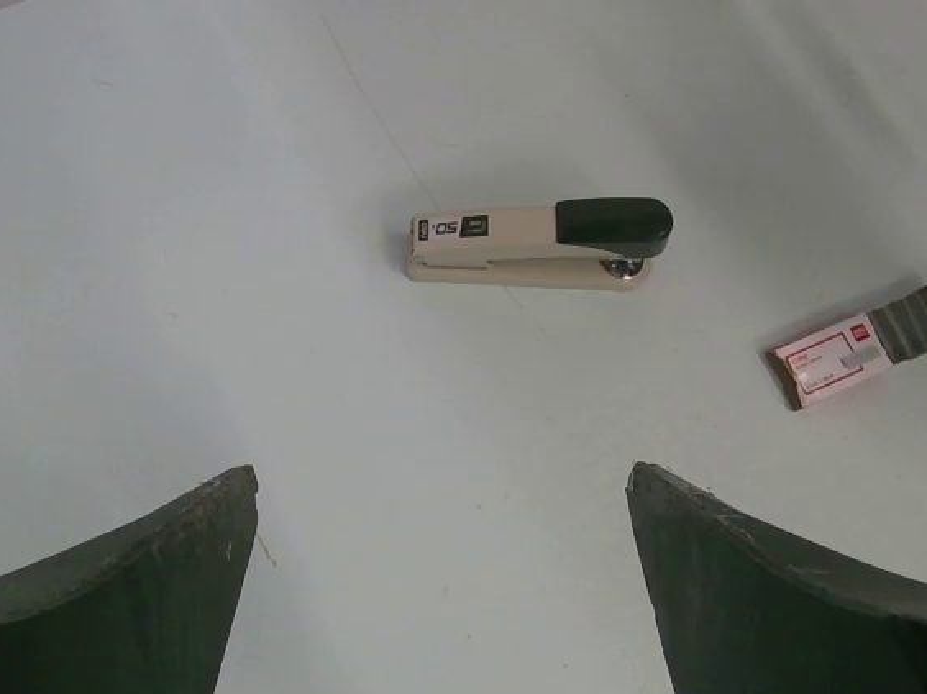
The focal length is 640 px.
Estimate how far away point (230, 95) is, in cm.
40.8
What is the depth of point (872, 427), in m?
0.394
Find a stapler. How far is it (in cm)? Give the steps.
Location: (578, 245)
Opposite edges: (410, 243), (666, 243)
Apparent span = 666 - 410 = 256 px
Real span ≈ 14.2 cm
Depth = focal length * real span / apparent span = 640 * 14.2 / 256 = 35.5 cm
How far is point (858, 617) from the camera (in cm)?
6.5
